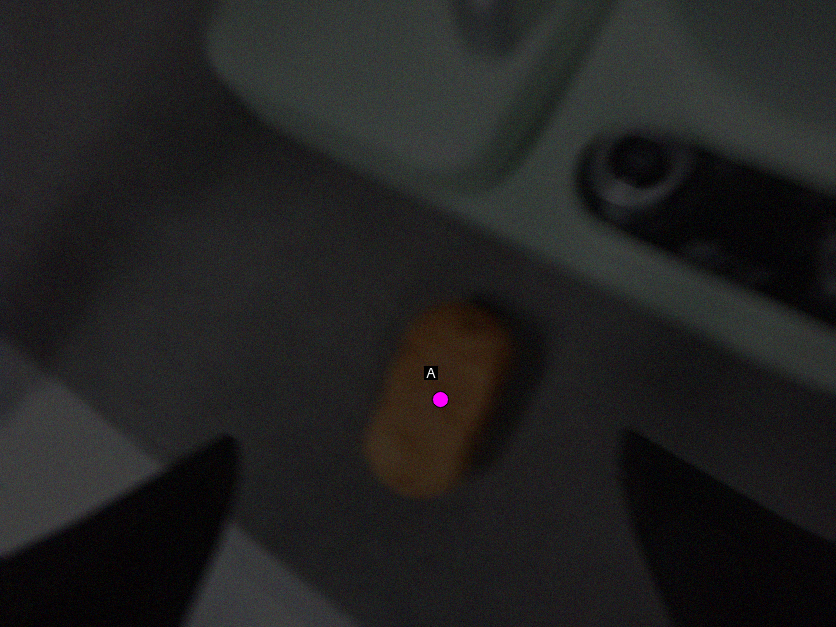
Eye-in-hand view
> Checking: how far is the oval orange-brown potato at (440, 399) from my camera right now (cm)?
25.6 cm
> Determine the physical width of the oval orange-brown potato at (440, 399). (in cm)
5.0 cm
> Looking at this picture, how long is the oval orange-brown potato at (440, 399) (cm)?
9.4 cm
